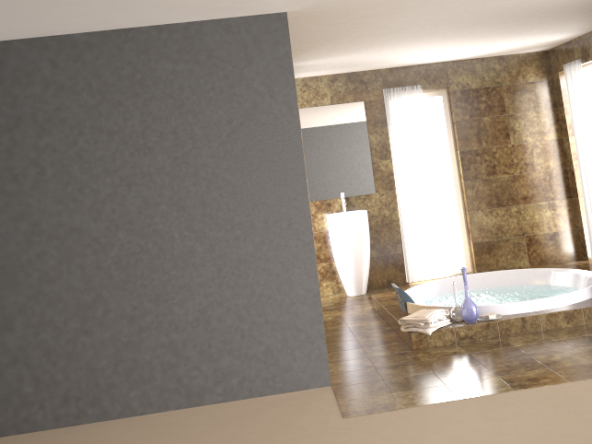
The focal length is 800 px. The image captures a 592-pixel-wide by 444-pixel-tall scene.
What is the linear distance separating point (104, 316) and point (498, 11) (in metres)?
3.78

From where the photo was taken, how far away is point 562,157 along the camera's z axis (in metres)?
9.36

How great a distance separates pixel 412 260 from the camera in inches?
366

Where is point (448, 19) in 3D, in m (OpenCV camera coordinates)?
(1.27, -1.66, 6.38)

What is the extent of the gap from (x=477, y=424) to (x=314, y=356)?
1.40 meters

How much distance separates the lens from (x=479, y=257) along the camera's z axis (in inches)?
369

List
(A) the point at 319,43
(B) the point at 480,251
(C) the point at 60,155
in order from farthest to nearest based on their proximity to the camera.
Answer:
(B) the point at 480,251 → (A) the point at 319,43 → (C) the point at 60,155

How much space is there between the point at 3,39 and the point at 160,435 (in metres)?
2.67

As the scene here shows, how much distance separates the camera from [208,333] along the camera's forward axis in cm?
541

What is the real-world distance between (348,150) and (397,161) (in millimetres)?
585

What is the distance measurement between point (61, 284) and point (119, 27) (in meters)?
1.70

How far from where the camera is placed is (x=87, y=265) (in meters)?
5.35

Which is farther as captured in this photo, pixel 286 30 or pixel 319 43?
pixel 319 43

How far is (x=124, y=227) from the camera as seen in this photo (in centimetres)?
535

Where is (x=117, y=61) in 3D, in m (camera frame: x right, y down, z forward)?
(-1.20, -1.07, 5.29)

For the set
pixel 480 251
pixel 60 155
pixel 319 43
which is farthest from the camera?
pixel 480 251

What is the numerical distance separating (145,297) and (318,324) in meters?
1.14

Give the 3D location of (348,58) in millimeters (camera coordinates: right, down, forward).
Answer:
(534, -1663, 8000)

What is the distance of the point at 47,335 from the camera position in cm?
536

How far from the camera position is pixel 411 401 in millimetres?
4892

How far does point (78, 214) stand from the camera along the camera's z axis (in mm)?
5332

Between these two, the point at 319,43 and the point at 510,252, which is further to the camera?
the point at 510,252

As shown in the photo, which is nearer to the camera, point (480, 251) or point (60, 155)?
point (60, 155)
